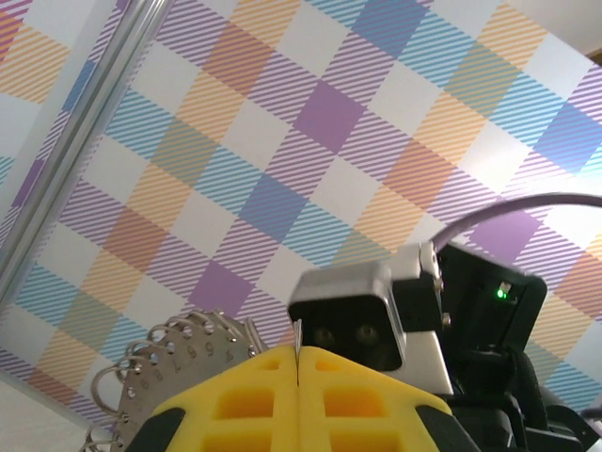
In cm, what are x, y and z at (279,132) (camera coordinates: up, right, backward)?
(15.7, -2.6, -61.1)

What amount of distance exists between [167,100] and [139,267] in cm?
29.1

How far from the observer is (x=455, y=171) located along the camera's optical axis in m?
0.607

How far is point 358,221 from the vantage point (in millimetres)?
625

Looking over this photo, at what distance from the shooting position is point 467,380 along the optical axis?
232mm

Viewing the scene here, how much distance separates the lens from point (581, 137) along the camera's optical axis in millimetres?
591

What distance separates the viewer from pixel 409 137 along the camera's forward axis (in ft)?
1.978

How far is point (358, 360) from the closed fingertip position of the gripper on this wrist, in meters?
0.068

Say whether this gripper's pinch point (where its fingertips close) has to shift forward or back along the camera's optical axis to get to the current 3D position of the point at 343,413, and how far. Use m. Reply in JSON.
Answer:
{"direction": "back", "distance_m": 0.021}

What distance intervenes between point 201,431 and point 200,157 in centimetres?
60.0

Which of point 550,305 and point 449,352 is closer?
point 449,352

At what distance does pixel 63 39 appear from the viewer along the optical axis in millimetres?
490

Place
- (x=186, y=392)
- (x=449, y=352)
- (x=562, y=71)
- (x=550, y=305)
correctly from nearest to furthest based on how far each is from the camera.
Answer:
(x=186, y=392)
(x=449, y=352)
(x=562, y=71)
(x=550, y=305)

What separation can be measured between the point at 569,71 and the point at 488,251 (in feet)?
1.018

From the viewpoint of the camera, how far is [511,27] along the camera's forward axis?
1.879ft

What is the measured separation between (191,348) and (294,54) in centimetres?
57.0

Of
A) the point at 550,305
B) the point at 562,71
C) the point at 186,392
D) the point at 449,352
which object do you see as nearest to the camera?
the point at 186,392

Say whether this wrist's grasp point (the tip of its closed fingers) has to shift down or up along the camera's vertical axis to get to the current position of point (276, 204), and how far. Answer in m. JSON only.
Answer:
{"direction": "up", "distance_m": 0.073}

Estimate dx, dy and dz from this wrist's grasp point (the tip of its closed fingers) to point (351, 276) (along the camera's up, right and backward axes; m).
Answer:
(0.015, 0.022, -0.057)

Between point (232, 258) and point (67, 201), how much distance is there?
30.5 centimetres

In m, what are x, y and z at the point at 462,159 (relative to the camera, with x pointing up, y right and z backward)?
(0.111, 0.274, -0.604)

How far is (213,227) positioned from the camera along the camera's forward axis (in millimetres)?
636

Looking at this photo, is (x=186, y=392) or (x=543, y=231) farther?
(x=543, y=231)

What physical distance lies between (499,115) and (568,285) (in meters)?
0.315

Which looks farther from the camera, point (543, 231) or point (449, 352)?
point (543, 231)

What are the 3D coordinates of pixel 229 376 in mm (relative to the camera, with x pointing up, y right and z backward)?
(-30, -13, -75)

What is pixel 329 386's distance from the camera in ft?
0.234
